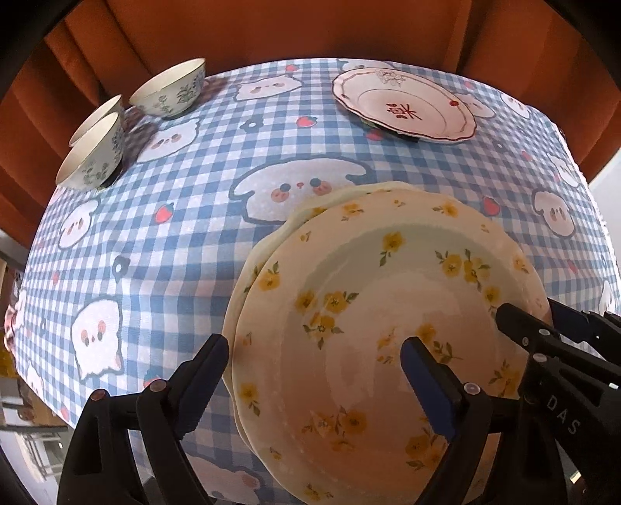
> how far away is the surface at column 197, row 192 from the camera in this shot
205 millimetres.
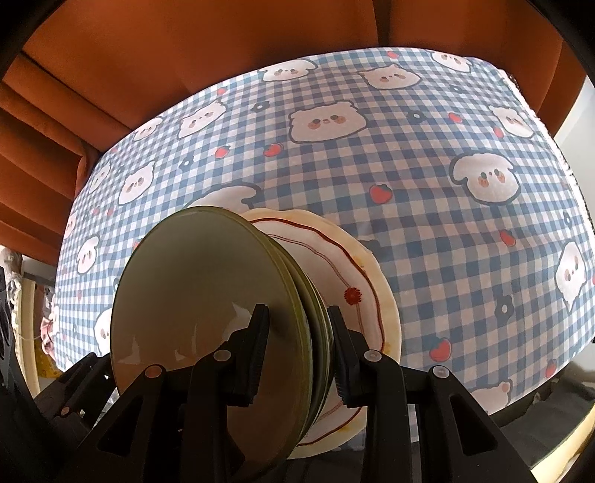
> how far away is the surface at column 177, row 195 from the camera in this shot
285 millimetres.
